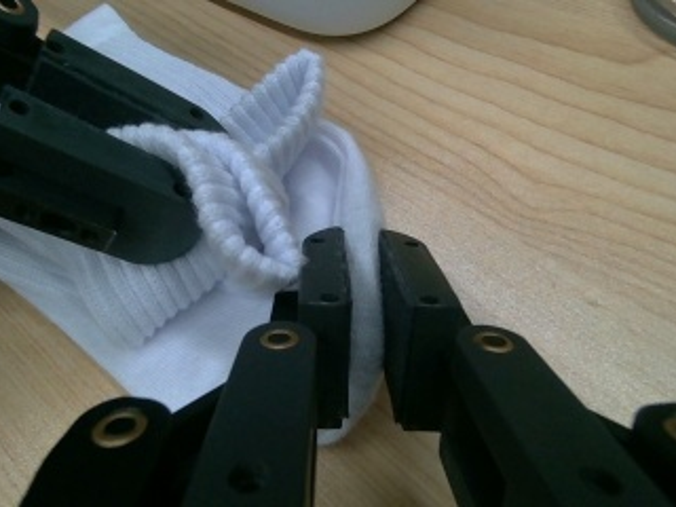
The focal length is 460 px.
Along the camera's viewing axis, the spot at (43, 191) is 3 in out.
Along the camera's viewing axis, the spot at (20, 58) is 3 in out.
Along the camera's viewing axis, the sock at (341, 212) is 4 in out.
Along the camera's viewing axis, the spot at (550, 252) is 5 in out.
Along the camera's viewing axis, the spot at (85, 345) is 4 in out.
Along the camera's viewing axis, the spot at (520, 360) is 3 in out.
